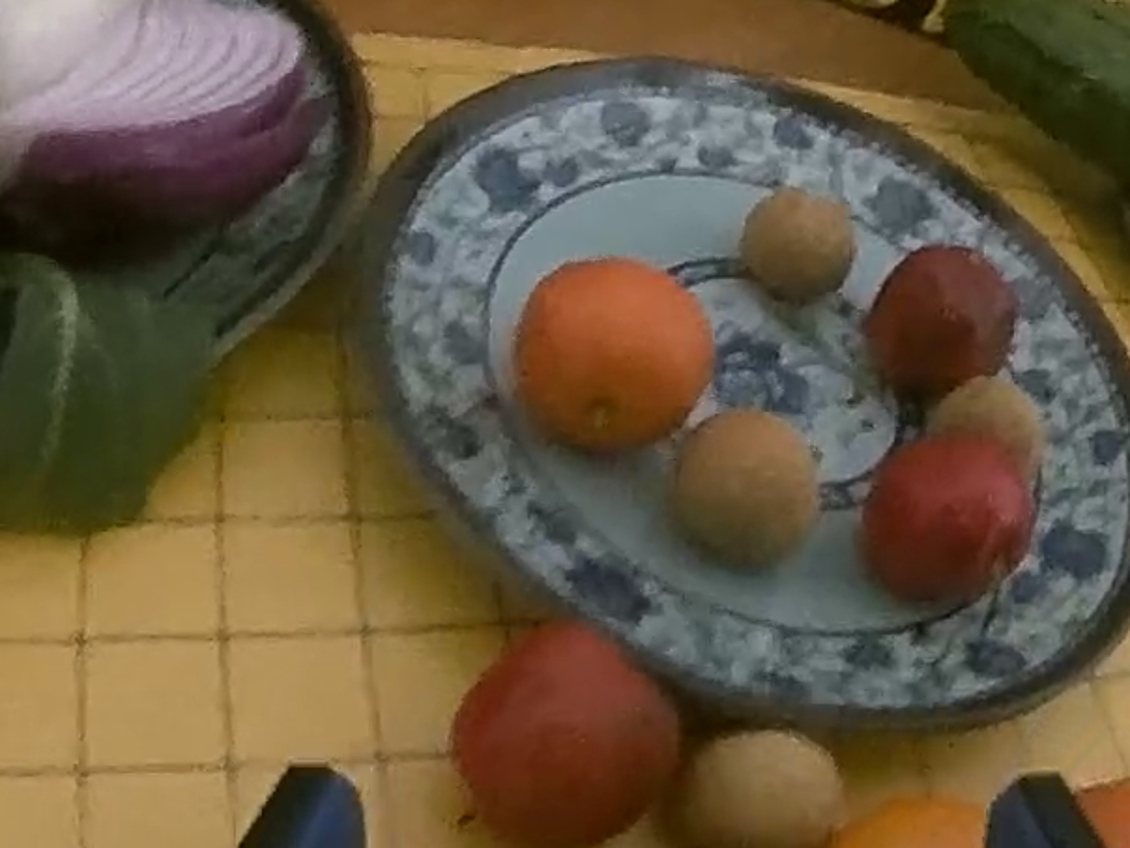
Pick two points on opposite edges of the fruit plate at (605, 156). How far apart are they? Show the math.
Real size ≈ 17.3 cm
Opposite edges: (403, 155), (1124, 633)
Size in the image = √((1124 - 403)² + (633 - 155)²) = 865 px
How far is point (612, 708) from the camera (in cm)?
15.5
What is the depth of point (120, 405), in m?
0.166
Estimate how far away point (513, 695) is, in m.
0.154
